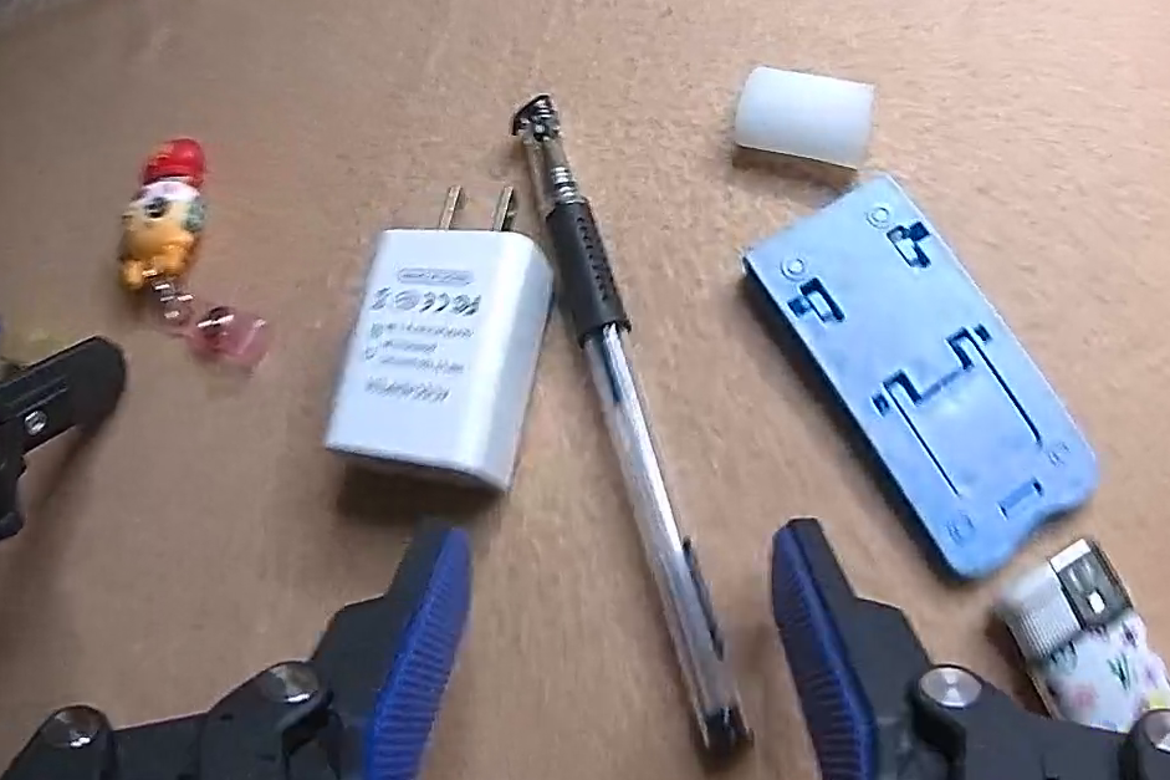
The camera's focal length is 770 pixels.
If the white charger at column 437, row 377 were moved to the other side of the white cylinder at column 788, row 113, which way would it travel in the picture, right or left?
right
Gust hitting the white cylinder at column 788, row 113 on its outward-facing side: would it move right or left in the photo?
left
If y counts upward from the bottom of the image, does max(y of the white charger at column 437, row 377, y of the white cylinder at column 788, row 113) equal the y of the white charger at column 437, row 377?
no
